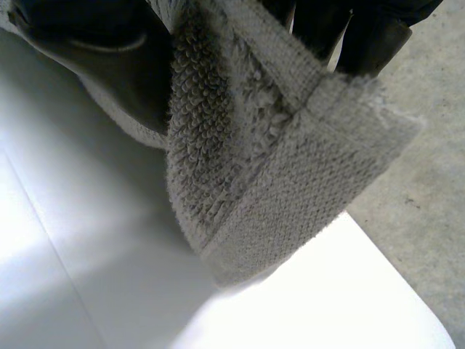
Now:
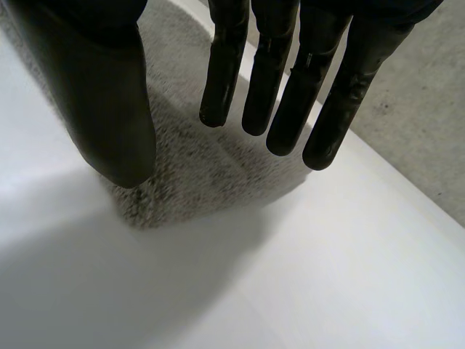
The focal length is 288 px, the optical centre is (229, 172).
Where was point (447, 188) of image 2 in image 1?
[372, 216]
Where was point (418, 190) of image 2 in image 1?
[347, 215]
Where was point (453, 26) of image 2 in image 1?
[386, 71]
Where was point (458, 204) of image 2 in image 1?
[380, 232]
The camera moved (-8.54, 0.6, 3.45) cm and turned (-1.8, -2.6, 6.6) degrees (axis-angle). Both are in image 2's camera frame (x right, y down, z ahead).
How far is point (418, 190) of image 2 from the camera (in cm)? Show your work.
Same point in image 1: (347, 215)
Lens distortion: small
Without the rotation = (347, 215) rotated by (1.8, 2.6, -6.6) degrees = (366, 192)
Disparity in x = 366 - 418 = -52 px
Pixels from centre = 366 - 229 = 137 px
Depth = (focal length * move right - pixels from centre * move ahead) / disparity = (288 * (-8.54) - 137 * 3.45) / (-52) = (-2459.52 - 472.65) / (-52) = -2932.17 / (-52) = 56.4 cm
